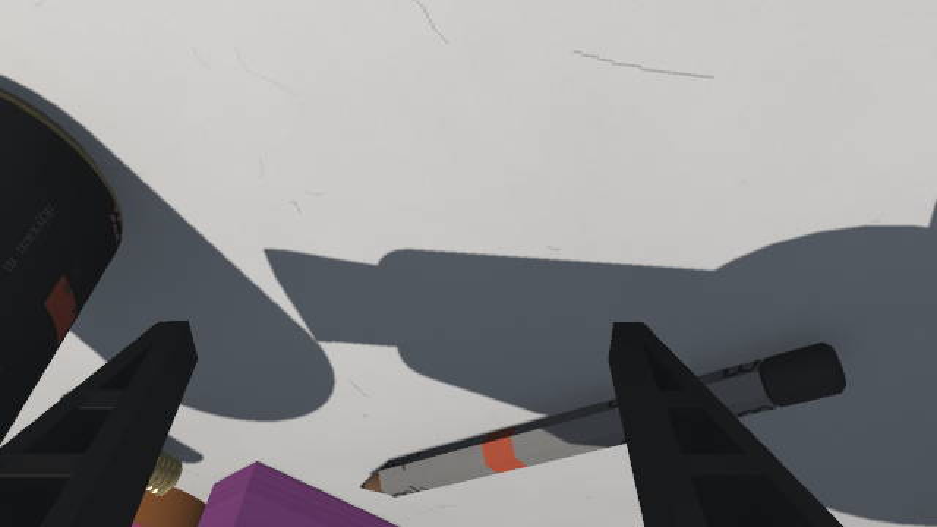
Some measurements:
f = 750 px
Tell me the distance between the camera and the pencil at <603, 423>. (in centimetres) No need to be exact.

17

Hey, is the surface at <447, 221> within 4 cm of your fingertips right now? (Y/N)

Y.

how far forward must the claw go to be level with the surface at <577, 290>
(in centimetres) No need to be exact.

2

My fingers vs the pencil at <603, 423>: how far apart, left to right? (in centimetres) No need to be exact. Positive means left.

-4

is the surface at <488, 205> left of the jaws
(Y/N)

N.

